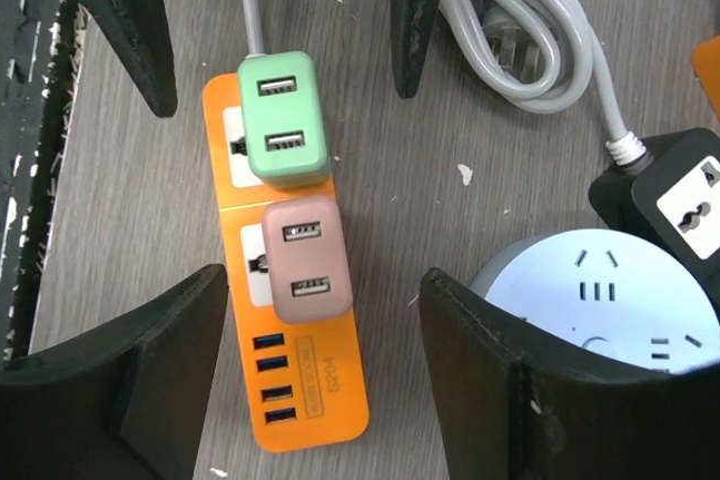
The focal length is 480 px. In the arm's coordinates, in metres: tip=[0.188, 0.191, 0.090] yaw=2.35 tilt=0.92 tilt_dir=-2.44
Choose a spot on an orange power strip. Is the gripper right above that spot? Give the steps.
Orange power strip: at (306, 395)
Where the gripper would land: (318, 275)
Offset right in the picture ~ -0.001 m
Offset up in the picture ~ -0.052 m
Picture right, in the arm's axes = (cos(yaw), sin(yaw)) = (cos(2.35), sin(2.35)) = (-0.703, 0.711)
Picture up, in the arm's axes = (-sin(yaw), cos(yaw)) = (-0.711, -0.703)
Move = offset right * picture right + offset up * picture up = -0.001 * (-0.703, 0.711) + (-0.052) * (-0.711, -0.703) = (0.038, 0.036) m
Target = tip + move = (0.188, 0.191) + (0.038, 0.036) = (0.226, 0.227) m
Distance to move = sqrt(0.038**2 + 0.036**2) = 0.052 m
Lined up (within 0.02 m)? 0.052 >= 0.02, so no
